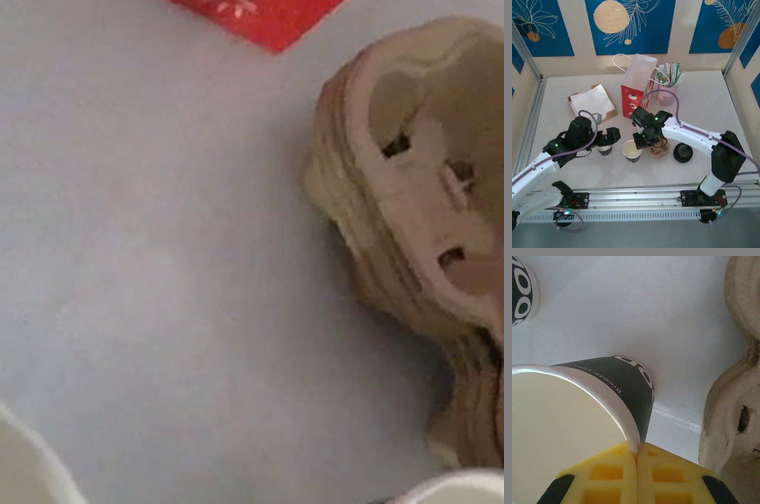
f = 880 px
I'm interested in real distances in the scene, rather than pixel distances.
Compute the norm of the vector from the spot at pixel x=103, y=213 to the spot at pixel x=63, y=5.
About 0.072 m
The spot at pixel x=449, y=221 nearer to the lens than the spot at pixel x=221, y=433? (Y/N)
N
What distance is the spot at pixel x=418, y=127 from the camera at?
About 0.335 m
